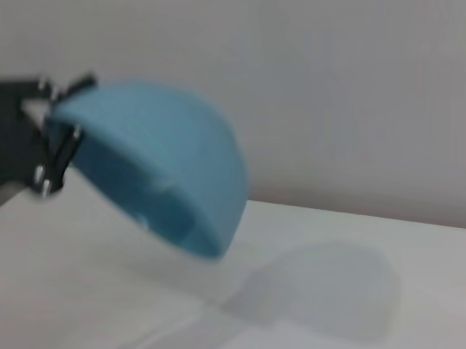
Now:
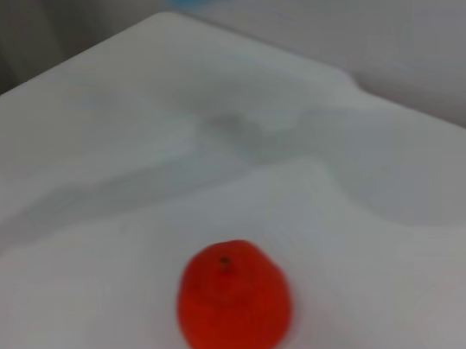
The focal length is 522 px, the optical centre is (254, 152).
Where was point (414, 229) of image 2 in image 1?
[282, 304]
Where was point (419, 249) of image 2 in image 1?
[289, 319]
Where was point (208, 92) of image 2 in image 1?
[92, 238]
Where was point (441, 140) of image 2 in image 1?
[292, 226]
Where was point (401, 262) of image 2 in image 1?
[276, 334]
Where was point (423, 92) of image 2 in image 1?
[273, 192]
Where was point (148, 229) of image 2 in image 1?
out of view
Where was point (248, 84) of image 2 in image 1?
[127, 222]
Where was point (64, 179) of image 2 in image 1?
out of view
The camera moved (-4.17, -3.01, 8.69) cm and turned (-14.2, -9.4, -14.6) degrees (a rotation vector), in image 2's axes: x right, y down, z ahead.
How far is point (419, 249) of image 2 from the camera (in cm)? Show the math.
In image 1: (289, 319)
Lens distortion: small
Without the rotation = (289, 319) rotated by (14.2, 9.4, 14.6) degrees = (346, 201)
Disparity in x = 346 - 419 = -73 px
Pixels from centre = 346 - 254 = 92 px
Depth = (focal length * move right - pixels from centre * move ahead) / disparity = (522 * (-4.17) - 92 * 8.69) / (-73) = (-2176.74 - 799.48) / (-73) = -2976.22 / (-73) = 40.8 cm
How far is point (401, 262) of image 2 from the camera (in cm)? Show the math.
In image 1: (276, 334)
Lens distortion: small
Without the rotation = (276, 334) rotated by (14.2, 9.4, 14.6) degrees = (330, 211)
Disparity in x = 330 - 401 = -71 px
Pixels from centre = 330 - 254 = 76 px
Depth = (focal length * move right - pixels from centre * move ahead) / disparity = (522 * (-4.17) - 76 * 8.69) / (-71) = (-2176.74 - 660.44) / (-71) = -2837.18 / (-71) = 40.0 cm
